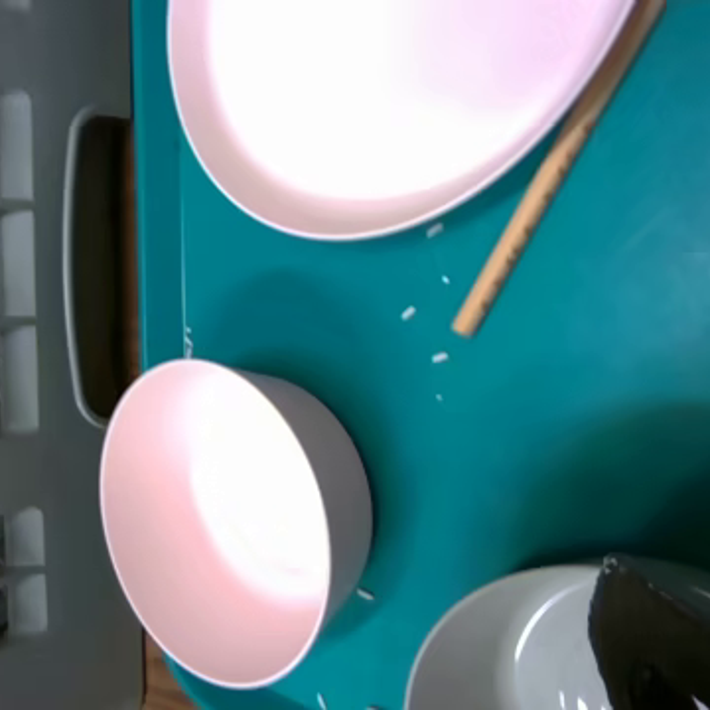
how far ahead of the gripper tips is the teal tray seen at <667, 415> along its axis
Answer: approx. 3.4 in
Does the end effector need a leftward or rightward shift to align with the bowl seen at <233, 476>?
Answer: left
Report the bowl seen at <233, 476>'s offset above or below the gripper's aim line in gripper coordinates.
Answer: 3.8 in down
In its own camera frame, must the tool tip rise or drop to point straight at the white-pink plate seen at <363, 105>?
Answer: up
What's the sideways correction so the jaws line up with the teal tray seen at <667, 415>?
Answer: 4.3 in to the right
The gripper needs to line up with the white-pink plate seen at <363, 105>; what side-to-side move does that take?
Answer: 1.1 in to the right
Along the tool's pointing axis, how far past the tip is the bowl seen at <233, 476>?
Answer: approx. 6.4 in
